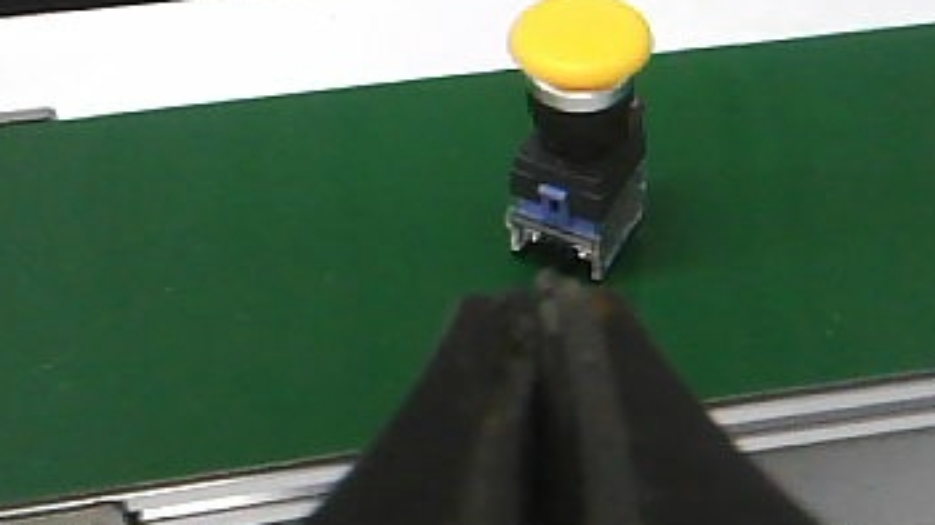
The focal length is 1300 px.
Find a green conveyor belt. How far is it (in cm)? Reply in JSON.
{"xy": [14, 313], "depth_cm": 36.7}
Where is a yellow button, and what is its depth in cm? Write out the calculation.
Pixel: (571, 43)
Edge pixels: (510, 42), (651, 42)
Apparent size = 651 − 510 = 141 px
Physical size ≈ 3.6 cm
Distance = focal length × physical size / apparent size = 1300 × 3.6 / 141 = 33.2 cm
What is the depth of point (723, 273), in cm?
37.2
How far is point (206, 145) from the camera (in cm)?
42.2
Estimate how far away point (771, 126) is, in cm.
42.3
